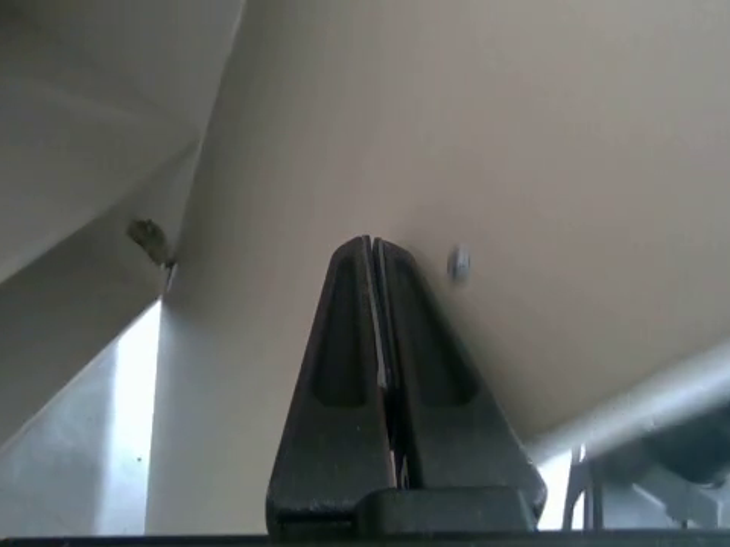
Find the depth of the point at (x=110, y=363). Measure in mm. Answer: 684 mm
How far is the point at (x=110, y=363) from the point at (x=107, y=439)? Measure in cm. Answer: 10.5 cm
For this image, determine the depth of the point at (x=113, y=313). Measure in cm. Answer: 60.8 cm
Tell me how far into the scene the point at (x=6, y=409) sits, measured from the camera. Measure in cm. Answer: 49.7 cm
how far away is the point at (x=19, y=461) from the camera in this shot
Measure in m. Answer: 0.583 m
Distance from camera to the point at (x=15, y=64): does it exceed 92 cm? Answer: No
